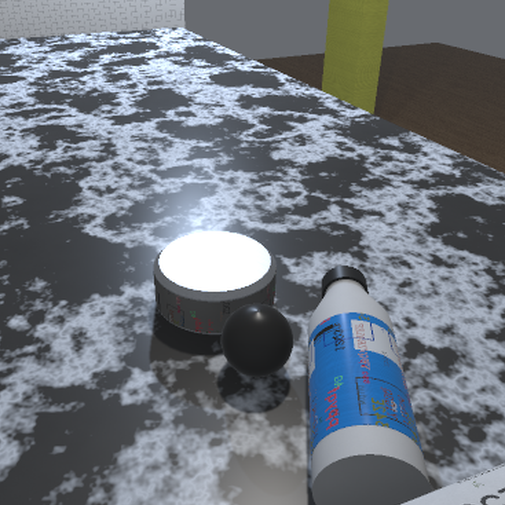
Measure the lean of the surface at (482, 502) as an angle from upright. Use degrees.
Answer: 69
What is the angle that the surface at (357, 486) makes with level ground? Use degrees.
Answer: 90
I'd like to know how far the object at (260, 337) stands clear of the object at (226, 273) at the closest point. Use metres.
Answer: 0.01
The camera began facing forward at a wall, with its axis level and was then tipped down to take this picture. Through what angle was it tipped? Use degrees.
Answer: 32
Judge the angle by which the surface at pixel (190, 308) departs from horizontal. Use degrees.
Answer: 90
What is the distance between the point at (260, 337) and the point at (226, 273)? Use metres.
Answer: 0.07
